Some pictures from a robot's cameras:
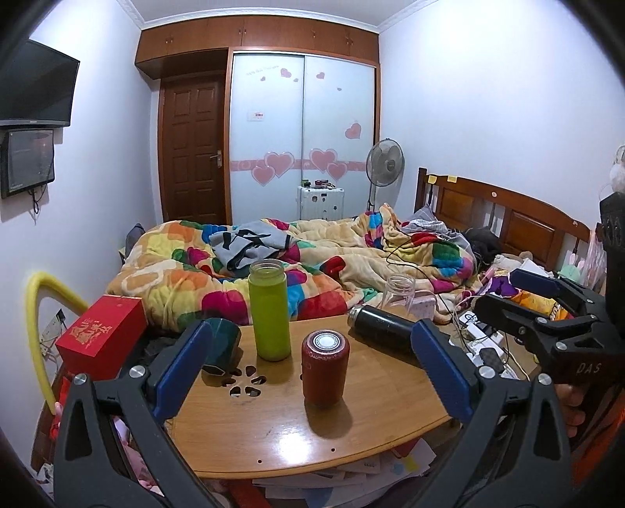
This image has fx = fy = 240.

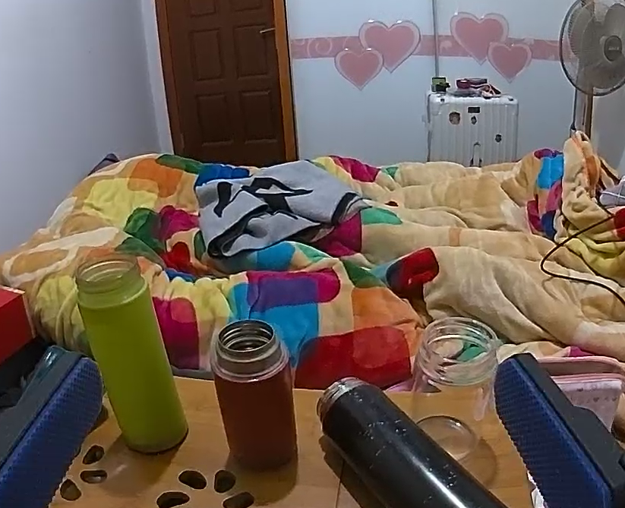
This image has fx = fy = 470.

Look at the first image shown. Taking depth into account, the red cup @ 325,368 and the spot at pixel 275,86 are 244 cm apart.
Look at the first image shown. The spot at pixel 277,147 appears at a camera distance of 217 cm.
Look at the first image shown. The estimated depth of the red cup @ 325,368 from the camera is 27 cm.
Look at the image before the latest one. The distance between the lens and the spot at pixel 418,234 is 100 cm.
